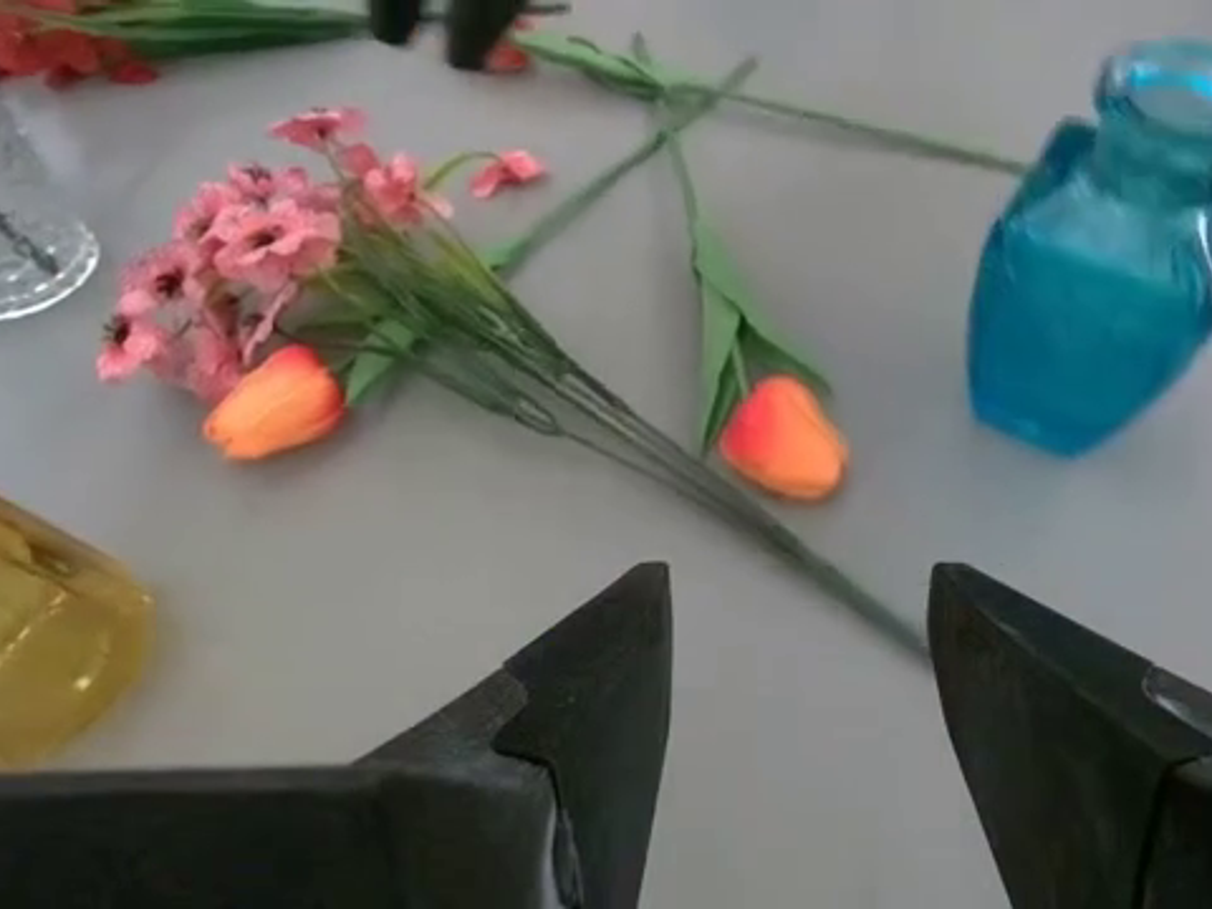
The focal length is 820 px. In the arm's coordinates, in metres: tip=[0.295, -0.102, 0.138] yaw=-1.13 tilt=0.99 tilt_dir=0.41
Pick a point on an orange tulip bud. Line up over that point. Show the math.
Orange tulip bud: pixel (281, 407)
Spot straight below the gripper: (742, 844)
Error right in the picture ≈ -0.158 m
Error up in the picture ≈ 0.131 m
Picture right, in the arm's axes = (cos(yaw), sin(yaw)) = (cos(-1.13), sin(-1.13)) = (0.427, -0.904)
Picture up, in the arm's axes = (-sin(yaw), cos(yaw)) = (0.904, 0.427)
Move = error right · picture right + error up · picture up = -0.158 · (0.427, -0.904) + 0.131 · (0.904, 0.427) = (0.051, 0.199) m
New position = tip + move = (0.295, -0.102) + (0.051, 0.199) = (0.346, 0.097) m
Length of the move = √(0.051² + 0.199²) = 0.205 m
Lined up before the move (within 0.02 m)? 0.205 ≥ 0.02, so no
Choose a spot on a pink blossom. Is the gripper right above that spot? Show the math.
Pink blossom: pixel (518, 167)
Spot straight below the gripper: (742, 844)
Error right in the picture ≈ -0.102 m
Error up in the picture ≈ 0.289 m
Picture right, in the arm's axes = (cos(yaw), sin(yaw)) = (cos(-1.13), sin(-1.13)) = (0.427, -0.904)
Picture up, in the arm's axes = (-sin(yaw), cos(yaw)) = (0.904, 0.427)
Move = error right · picture right + error up · picture up = -0.102 · (0.427, -0.904) + 0.289 · (0.904, 0.427) = (0.218, 0.216) m
New position = tip + move = (0.295, -0.102) + (0.218, 0.216) = (0.513, 0.114) m
Length of the move = √(0.218² + 0.216²) = 0.307 m
Lined up (within 0.02 m)? 0.307 ≥ 0.02, so no
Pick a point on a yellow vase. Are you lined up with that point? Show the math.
Yellow vase: pixel (29, 609)
Spot straight below the gripper: (742, 844)
Error right in the picture ≈ -0.193 m
Error up in the picture ≈ 0.047 m
Picture right, in the arm's axes = (cos(yaw), sin(yaw)) = (cos(-1.13), sin(-1.13)) = (0.427, -0.904)
Picture up, in the arm's axes = (-sin(yaw), cos(yaw)) = (0.904, 0.427)
Move = error right · picture right + error up · picture up = -0.193 · (0.427, -0.904) + 0.047 · (0.904, 0.427) = (-0.040, 0.195) m
New position = tip + move = (0.295, -0.102) + (-0.040, 0.195) = (0.255, 0.093) m
Length of the move = √((-0.040)² + 0.195²) = 0.199 m
Lined up (within 0.02 m)? 0.199 ≥ 0.02, so no
